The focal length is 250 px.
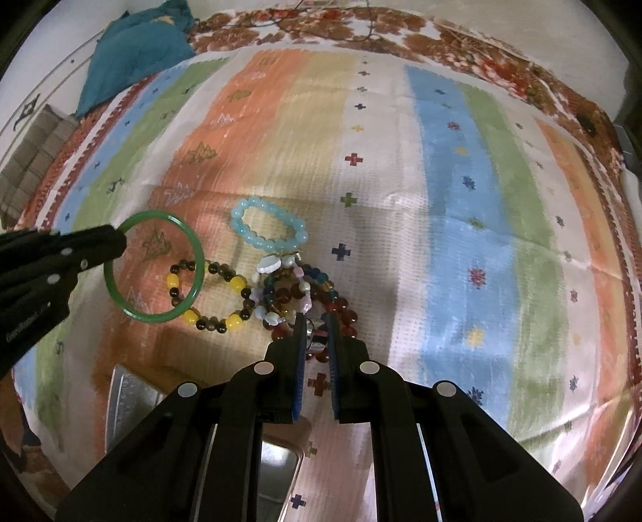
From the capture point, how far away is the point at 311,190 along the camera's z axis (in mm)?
240

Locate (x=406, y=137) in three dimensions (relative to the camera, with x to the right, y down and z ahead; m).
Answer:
(0.109, -0.158, 0.270)

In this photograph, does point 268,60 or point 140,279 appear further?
point 268,60

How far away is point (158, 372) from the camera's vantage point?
0.156 meters

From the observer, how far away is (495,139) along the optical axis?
0.284 meters

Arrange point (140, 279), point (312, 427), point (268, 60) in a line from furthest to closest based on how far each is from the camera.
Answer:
point (268, 60) > point (140, 279) > point (312, 427)

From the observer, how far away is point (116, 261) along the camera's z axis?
0.682 feet

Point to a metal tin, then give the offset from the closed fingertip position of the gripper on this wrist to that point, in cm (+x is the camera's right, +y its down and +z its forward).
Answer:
(277, 470), offset (-2.4, 7.5, -3.3)

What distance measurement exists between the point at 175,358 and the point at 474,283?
0.283 m

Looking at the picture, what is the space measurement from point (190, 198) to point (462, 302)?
0.295 meters

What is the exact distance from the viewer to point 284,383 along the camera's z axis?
73mm

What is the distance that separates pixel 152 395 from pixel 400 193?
0.894 feet

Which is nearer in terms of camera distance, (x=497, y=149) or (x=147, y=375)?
(x=147, y=375)

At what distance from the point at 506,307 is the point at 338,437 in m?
0.198

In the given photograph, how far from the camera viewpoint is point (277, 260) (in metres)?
0.205

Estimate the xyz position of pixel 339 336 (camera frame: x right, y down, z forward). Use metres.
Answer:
(0.008, 0.030, 0.098)

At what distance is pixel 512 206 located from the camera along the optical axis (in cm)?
23.5

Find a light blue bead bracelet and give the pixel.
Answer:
(257, 237)

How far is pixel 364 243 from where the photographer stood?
217 mm
